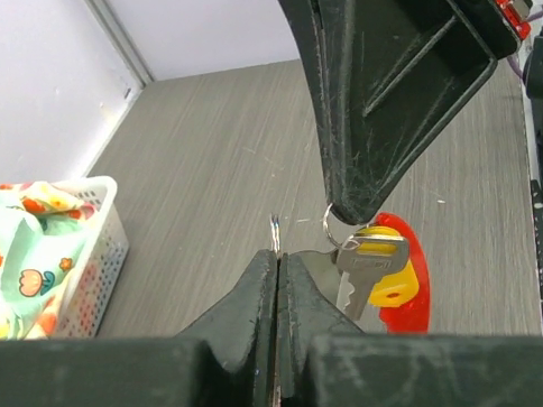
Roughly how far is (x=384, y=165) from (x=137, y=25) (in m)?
0.917

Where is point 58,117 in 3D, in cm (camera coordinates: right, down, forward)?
(-37.5, -15.3, 86.3)

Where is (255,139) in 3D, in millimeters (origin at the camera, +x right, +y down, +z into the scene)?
(-25, -102, 775)

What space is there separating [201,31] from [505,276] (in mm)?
709

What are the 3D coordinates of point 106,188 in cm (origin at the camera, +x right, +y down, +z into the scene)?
(-21.6, -1.9, 64.0)

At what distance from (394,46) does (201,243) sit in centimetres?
52.0

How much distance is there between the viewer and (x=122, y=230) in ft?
2.224

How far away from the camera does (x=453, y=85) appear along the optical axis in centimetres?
17.7

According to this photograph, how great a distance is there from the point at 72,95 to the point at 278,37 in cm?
39.3

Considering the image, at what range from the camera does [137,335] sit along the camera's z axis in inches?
23.31

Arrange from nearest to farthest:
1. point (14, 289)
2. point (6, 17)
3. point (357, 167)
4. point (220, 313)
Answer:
point (220, 313)
point (357, 167)
point (14, 289)
point (6, 17)

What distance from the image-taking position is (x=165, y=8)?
0.914 metres

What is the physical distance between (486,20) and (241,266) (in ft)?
1.570

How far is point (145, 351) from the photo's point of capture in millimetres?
34

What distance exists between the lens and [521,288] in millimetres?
466

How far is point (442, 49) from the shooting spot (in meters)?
0.174

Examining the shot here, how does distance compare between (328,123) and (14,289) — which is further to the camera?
(14,289)

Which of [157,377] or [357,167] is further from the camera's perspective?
[357,167]

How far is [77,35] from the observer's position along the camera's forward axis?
0.905m

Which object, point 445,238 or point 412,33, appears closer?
point 412,33

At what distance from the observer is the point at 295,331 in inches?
3.33

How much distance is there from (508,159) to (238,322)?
1.874ft

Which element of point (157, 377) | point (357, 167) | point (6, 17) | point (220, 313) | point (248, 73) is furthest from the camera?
point (248, 73)
